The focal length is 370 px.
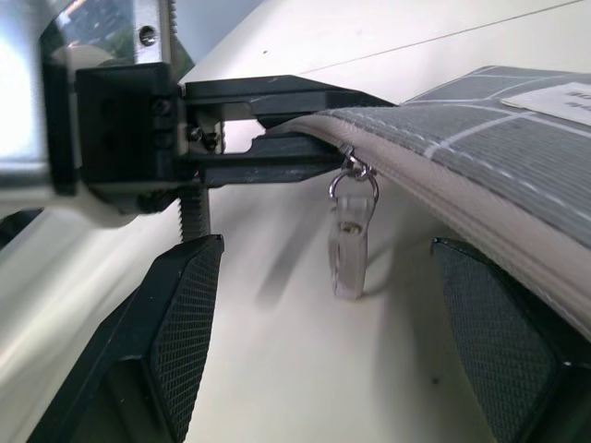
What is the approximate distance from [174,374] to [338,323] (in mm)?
68

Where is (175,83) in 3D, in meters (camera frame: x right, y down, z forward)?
(-0.033, -0.040, 0.105)

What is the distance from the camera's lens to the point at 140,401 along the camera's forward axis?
5.9 cm

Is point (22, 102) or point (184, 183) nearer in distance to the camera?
point (22, 102)

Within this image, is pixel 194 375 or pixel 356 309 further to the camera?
pixel 356 309

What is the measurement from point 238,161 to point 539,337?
0.084m

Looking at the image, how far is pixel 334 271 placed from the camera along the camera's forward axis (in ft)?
0.414

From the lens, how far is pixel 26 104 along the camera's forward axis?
0.072 meters

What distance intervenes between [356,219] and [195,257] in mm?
51

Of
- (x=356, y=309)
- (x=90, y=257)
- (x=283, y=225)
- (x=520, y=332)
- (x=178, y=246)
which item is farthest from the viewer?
(x=90, y=257)

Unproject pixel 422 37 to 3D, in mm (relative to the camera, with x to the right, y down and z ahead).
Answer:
(87, -121, 238)

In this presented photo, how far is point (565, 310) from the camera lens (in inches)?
2.06

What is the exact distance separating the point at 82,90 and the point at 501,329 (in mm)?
103

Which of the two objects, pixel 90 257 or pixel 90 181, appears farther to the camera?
pixel 90 257

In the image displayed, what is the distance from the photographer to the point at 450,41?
218 millimetres

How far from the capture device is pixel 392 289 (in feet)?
0.398

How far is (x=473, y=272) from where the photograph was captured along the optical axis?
0.078 meters

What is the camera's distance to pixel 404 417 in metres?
0.094

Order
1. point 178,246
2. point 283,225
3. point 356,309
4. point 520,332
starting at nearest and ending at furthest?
point 520,332 → point 178,246 → point 356,309 → point 283,225

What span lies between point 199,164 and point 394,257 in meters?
0.073

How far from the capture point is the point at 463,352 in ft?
0.273

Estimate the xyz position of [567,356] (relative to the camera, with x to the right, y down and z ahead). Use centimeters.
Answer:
(4.2, 2.1, 5.5)

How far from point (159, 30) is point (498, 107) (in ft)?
0.305
